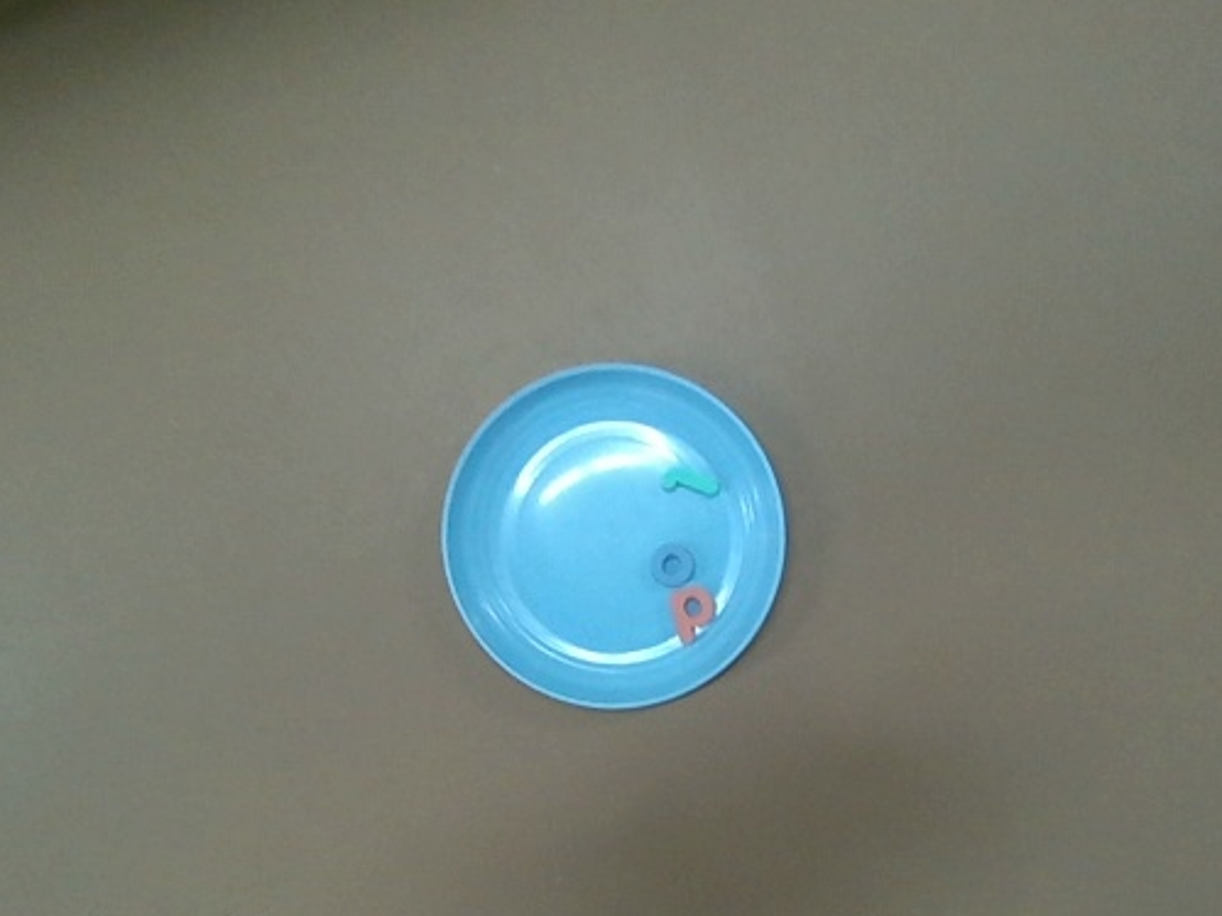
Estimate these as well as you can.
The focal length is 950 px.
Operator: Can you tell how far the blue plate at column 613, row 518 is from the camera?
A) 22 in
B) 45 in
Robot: A
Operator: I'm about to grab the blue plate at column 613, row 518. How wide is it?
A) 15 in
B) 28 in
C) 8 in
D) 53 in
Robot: C
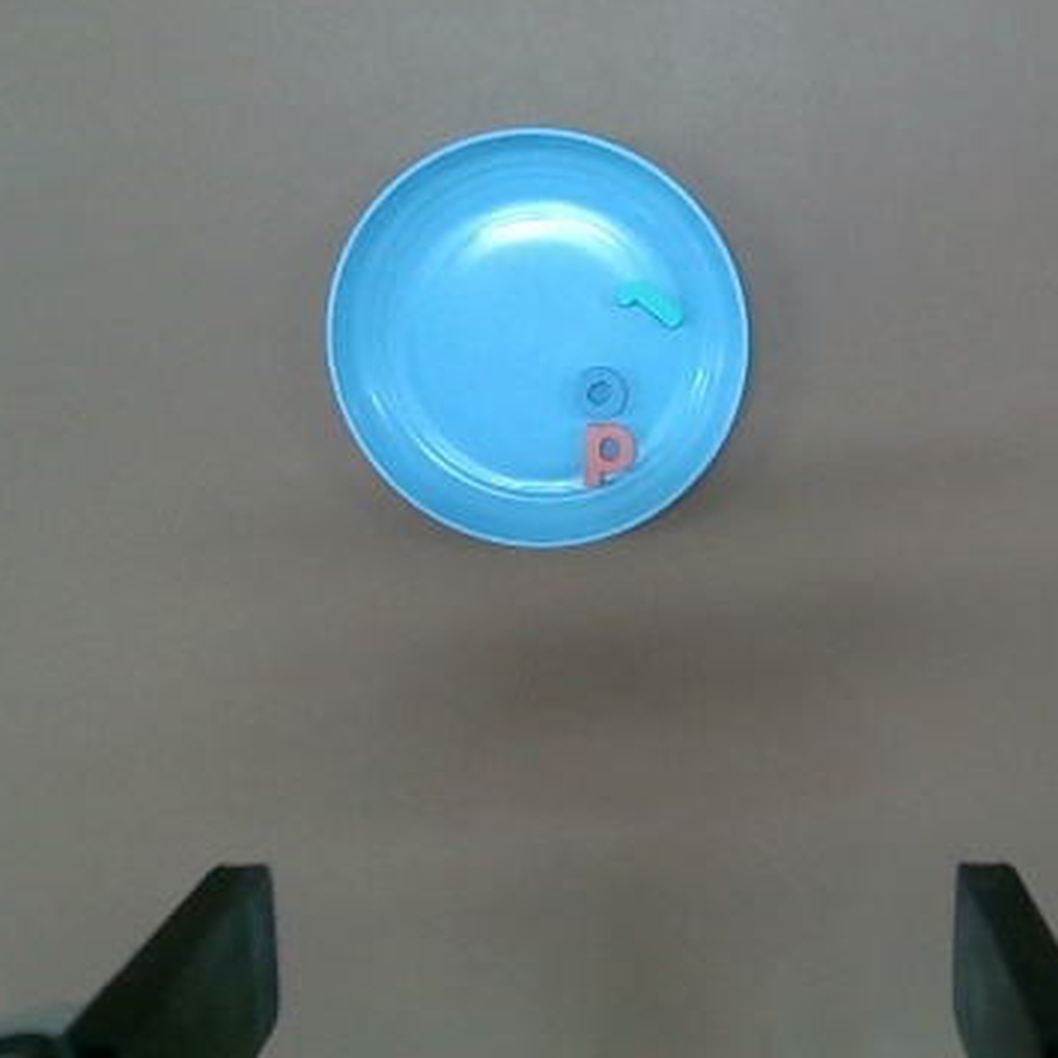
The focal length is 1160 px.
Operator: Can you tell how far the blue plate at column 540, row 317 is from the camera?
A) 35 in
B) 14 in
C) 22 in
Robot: C
